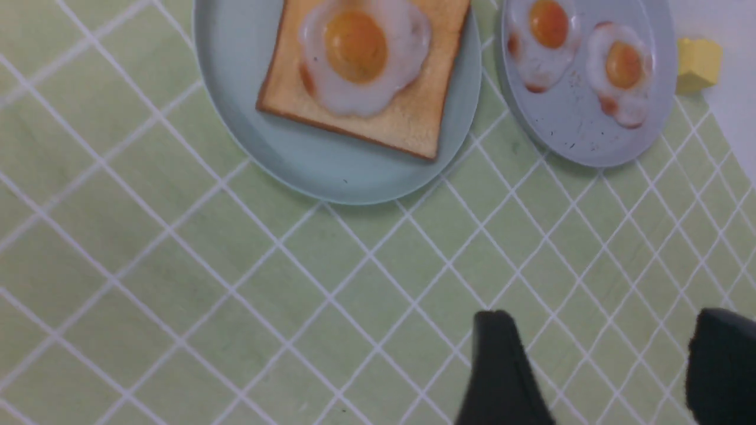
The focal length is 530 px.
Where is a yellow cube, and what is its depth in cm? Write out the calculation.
Pixel: (698, 62)
Endpoints: (698, 92), (700, 38)
Size in pixels = sqrt((700 - 698)**2 + (92 - 38)**2) = 54 px
True size ~ 4.7 cm
Depth = focal length * true size / size in pixels = 530 * 4.7 / 54 = 46.1 cm
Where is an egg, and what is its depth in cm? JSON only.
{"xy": [359, 54], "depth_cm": 31.0}
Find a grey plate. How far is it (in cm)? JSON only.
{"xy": [579, 129], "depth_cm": 44.9}
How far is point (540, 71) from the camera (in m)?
0.427
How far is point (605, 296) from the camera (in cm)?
45.9
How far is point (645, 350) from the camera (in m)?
0.475
